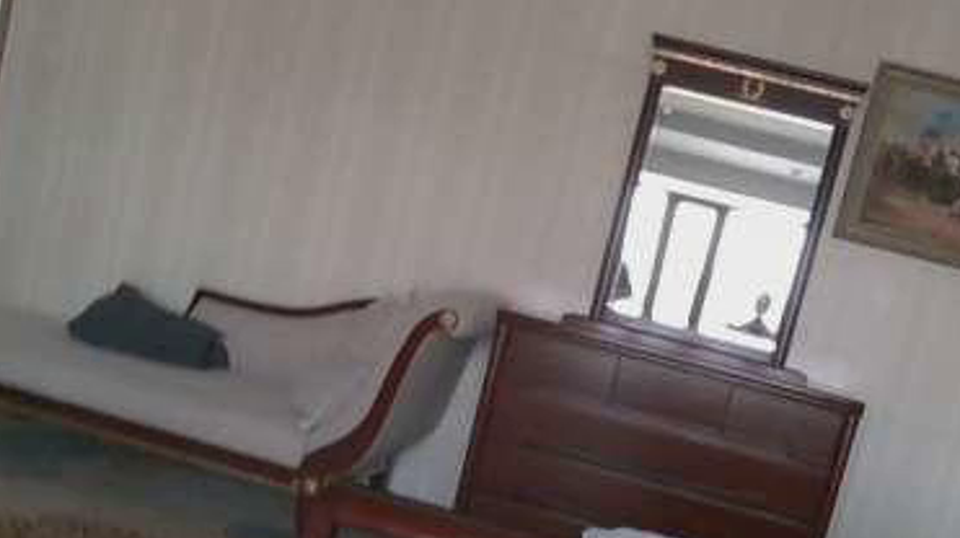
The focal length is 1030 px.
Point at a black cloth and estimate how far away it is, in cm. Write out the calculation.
Position in the image: (125, 319)
Endpoints: (85, 309), (223, 343)
Span in pixels = √((223 − 85)² + (343 − 309)²) = 142 px
True span ≈ 44.7 cm
Distance = focal length × true span ÷ span in pixels = 1030 × 44.7 ÷ 142 = 324.2 cm
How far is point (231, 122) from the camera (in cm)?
361.1
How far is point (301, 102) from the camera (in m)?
3.585
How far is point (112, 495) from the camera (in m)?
3.105
